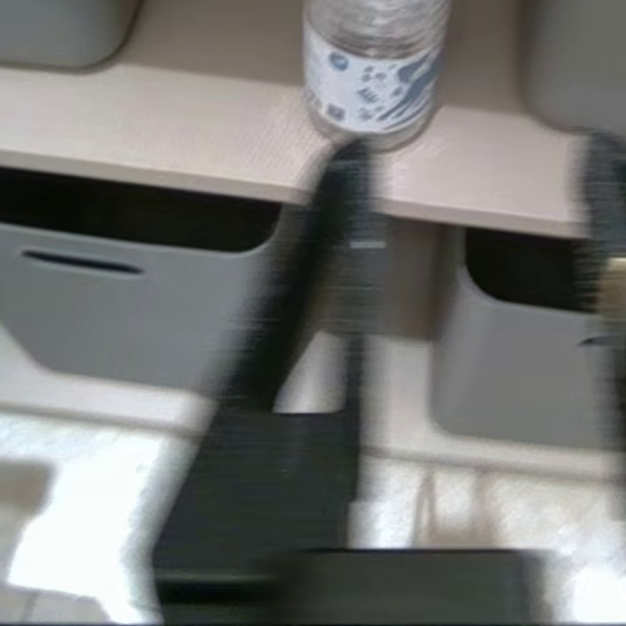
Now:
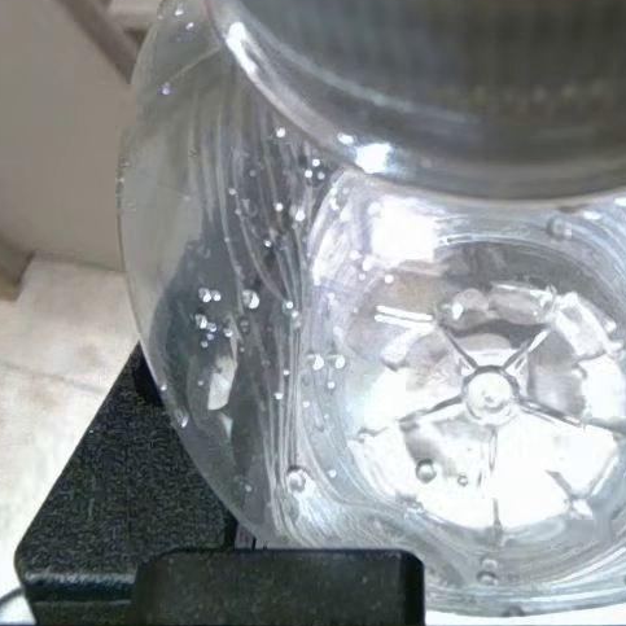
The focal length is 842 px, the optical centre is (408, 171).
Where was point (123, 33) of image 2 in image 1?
out of view
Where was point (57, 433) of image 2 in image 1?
out of view
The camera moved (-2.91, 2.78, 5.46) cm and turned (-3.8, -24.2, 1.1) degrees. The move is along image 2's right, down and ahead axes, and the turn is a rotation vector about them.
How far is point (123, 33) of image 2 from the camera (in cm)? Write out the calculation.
Match in image 1: out of view, so can't triangulate
Depth ≈ 48.4 cm
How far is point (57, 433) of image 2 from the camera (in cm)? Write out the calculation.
Match in image 1: out of view, so can't triangulate
Depth ≈ 83.5 cm
